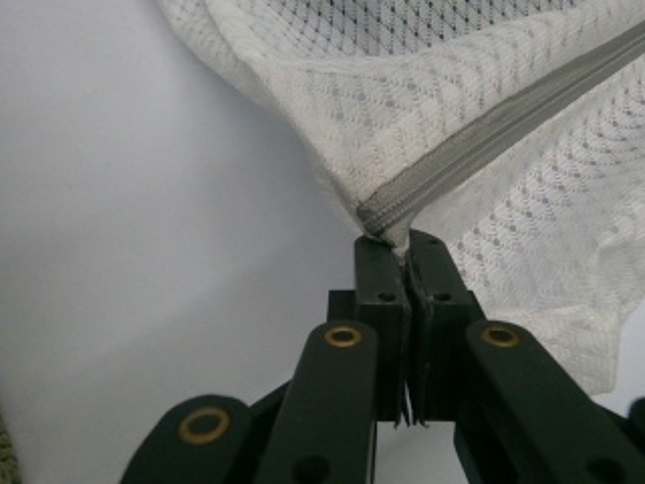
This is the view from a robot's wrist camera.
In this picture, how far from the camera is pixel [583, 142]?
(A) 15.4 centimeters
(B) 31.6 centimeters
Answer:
A
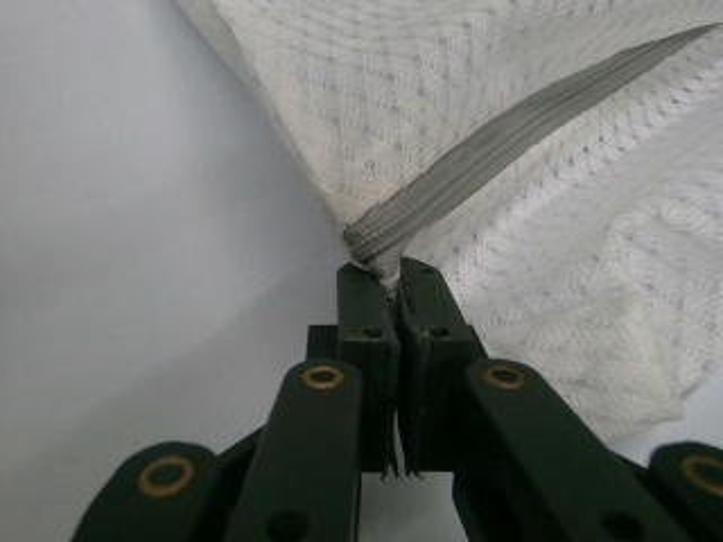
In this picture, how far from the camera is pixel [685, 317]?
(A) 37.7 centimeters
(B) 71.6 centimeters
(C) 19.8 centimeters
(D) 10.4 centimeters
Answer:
D
